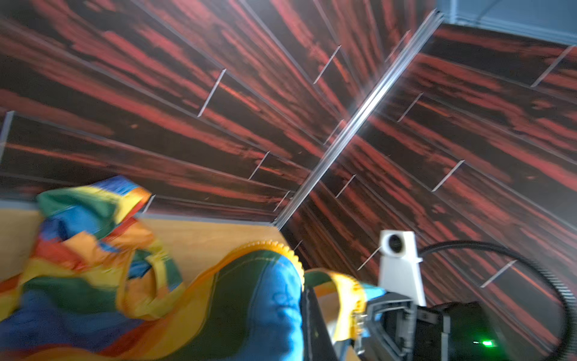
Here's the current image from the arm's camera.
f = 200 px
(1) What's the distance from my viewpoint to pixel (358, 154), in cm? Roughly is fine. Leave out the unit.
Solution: 78
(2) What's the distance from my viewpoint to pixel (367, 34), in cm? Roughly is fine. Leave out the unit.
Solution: 58
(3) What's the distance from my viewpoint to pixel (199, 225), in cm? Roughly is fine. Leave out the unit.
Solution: 59
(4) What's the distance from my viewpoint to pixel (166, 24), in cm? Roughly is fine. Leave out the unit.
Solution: 33
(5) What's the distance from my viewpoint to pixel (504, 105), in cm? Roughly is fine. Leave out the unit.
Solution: 56
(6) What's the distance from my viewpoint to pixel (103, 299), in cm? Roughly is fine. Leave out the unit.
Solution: 31
